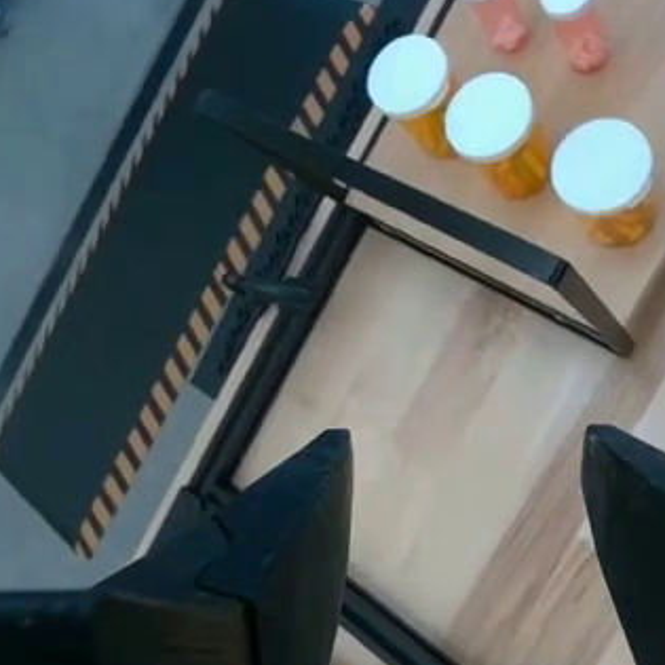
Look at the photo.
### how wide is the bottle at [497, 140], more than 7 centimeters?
No

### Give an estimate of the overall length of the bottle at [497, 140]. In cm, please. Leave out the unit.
7.1

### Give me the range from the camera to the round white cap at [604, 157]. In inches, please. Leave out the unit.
12.3

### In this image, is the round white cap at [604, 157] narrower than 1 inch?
No

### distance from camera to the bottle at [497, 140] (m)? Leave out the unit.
0.335

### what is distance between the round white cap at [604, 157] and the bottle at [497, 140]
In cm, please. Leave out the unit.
5.4

